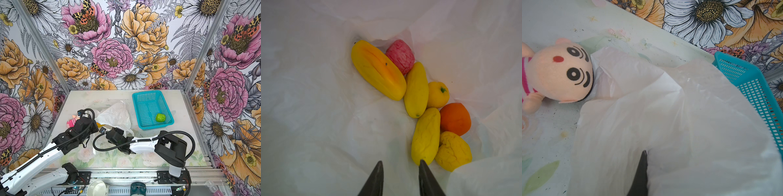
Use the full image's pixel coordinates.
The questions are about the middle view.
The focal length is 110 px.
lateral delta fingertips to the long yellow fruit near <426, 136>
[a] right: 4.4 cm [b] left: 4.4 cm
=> a
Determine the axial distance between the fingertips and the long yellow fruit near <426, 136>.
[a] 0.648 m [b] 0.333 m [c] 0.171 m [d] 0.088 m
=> d
